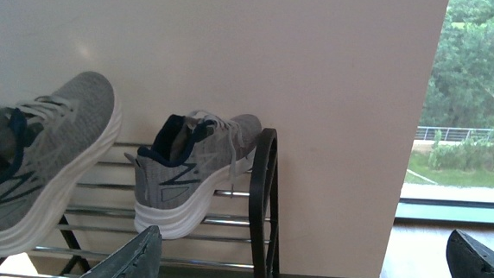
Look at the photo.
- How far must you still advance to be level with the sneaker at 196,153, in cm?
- 28.6 cm
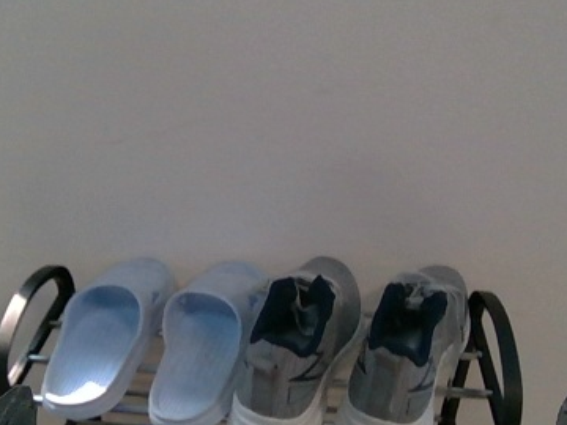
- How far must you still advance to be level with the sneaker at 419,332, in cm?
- 31.6 cm
